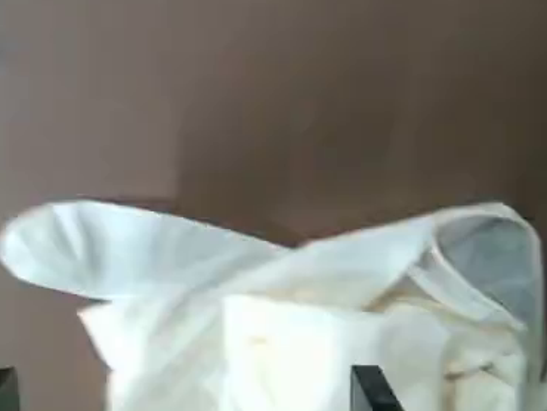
the wad at (308,333) camera depth ... 17 centimeters
the wad at (308,333) horizontal offset from tool tip ... right by 3 centimeters
